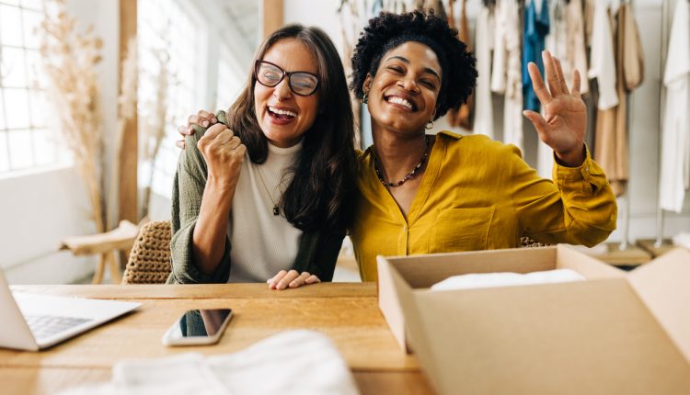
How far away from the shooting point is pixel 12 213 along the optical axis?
3.05 meters

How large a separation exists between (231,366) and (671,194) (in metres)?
3.47

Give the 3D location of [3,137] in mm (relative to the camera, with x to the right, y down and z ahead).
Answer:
(-2081, -367, 3191)

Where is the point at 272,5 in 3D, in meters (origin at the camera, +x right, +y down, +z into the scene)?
(-0.52, -1.38, 3.74)

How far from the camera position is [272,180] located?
1.73 m

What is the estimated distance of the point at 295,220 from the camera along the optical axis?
5.44 ft

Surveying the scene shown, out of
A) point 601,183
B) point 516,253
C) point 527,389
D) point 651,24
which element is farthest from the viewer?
point 651,24

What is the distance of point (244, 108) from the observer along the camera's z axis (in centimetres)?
178

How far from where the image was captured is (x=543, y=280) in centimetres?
85

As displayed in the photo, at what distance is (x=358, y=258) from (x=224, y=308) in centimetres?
72

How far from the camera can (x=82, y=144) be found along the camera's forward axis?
3.40m

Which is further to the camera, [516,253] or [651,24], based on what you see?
[651,24]

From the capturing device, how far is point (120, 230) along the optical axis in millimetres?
3312

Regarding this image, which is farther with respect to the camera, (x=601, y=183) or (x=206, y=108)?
(x=206, y=108)

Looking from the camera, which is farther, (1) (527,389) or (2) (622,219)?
(2) (622,219)

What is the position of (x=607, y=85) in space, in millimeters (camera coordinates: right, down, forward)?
(1597, -680, 3188)

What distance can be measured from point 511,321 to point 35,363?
2.38ft

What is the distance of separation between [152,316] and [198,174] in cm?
69

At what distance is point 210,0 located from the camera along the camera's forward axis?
3916 mm

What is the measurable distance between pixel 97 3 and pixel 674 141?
401 cm

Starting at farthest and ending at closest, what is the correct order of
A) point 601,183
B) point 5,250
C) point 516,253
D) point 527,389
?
point 5,250, point 601,183, point 516,253, point 527,389

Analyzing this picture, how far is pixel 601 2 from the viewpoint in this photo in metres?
3.12

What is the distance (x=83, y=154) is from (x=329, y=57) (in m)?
2.41
